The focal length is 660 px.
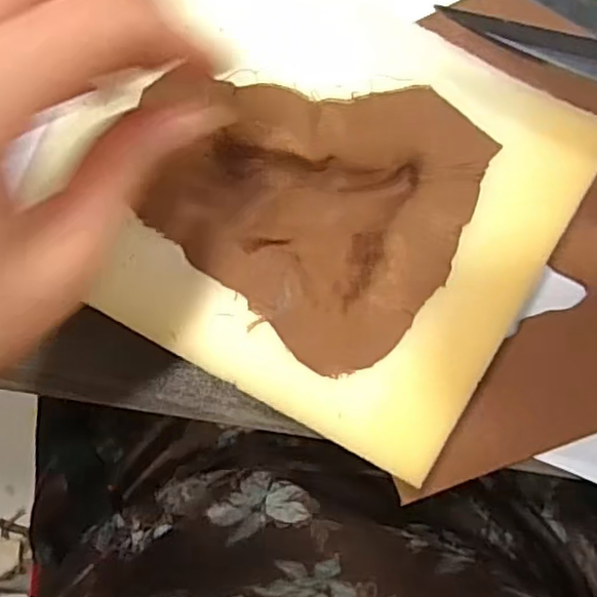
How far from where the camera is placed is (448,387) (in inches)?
9.80

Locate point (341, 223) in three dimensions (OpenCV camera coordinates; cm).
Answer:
(1.7, -3.0, 26.7)

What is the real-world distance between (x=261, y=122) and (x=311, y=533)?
6.33 inches

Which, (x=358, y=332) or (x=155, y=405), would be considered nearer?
(x=358, y=332)

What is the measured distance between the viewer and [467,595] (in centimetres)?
23.8

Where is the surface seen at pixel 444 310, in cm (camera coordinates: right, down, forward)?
(5.3, 0.4, 24.6)

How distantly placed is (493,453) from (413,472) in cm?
5.4

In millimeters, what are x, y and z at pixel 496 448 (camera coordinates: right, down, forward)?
(85, 64, 289)

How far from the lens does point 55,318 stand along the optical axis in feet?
0.547

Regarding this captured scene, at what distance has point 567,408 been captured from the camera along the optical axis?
0.288 metres

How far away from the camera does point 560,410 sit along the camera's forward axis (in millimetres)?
288

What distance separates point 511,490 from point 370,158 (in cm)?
25.3

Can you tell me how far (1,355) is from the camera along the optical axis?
159 mm

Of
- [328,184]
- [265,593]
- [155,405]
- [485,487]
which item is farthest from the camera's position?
[485,487]

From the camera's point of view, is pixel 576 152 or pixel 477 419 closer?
pixel 576 152

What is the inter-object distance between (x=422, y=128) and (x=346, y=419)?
11.1 centimetres

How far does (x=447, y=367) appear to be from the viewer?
0.248 m

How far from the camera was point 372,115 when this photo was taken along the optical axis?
0.243m

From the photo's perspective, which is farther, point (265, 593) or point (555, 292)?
point (555, 292)

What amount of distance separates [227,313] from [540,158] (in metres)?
0.126

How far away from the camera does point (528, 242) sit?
0.792 feet

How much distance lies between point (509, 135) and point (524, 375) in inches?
4.19

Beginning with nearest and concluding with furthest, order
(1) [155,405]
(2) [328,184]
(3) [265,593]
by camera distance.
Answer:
(3) [265,593] < (2) [328,184] < (1) [155,405]
